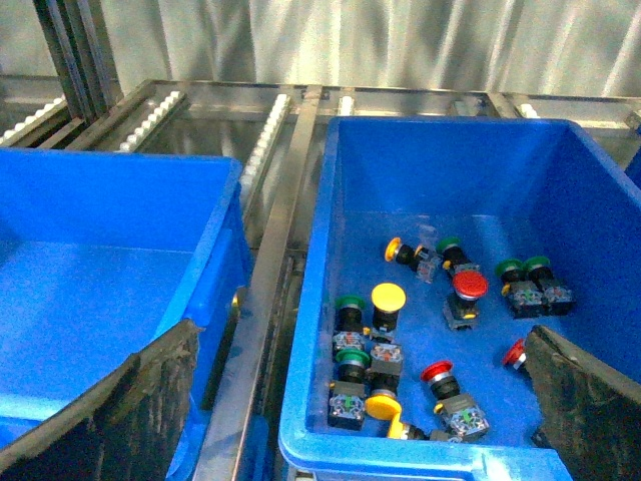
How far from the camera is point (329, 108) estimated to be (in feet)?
3.077

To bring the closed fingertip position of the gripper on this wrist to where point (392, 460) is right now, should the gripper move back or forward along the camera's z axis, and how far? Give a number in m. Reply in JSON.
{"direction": "forward", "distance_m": 0.125}

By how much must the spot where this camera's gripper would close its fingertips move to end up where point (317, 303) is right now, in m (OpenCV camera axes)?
(-0.016, 0.025, 0.221)

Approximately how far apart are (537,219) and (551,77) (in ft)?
1.764

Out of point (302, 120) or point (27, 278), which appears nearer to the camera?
point (27, 278)

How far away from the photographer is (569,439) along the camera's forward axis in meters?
0.084

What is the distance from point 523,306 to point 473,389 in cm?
13.9

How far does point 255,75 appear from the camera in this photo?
98.4cm

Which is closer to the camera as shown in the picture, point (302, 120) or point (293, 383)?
point (293, 383)

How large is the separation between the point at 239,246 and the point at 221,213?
7.6cm

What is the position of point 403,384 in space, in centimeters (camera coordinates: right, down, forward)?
(8.5, 15.5, 43.9)

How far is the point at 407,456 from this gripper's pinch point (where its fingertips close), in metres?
0.166

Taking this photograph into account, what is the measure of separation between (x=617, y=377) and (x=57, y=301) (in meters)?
0.620

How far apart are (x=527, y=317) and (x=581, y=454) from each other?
1.592ft

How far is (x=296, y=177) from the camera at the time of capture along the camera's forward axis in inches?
26.72

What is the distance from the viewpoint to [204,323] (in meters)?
0.337

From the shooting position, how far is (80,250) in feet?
1.949

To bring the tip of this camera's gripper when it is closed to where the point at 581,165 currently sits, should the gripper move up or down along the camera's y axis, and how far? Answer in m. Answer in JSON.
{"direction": "up", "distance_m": 0.130}

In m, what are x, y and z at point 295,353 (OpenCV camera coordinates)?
(-0.023, 0.078, 0.286)

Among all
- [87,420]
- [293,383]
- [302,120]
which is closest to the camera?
[87,420]

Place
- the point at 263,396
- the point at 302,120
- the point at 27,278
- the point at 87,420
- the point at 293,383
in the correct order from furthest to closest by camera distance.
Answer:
1. the point at 302,120
2. the point at 27,278
3. the point at 263,396
4. the point at 293,383
5. the point at 87,420

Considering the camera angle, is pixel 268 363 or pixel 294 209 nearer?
pixel 268 363

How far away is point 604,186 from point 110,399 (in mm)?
566

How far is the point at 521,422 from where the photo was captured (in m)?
0.403

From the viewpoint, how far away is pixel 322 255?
36.9 centimetres

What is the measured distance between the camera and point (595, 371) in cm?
7.9

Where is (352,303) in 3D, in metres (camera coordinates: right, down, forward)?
(0.032, 0.073, 0.502)
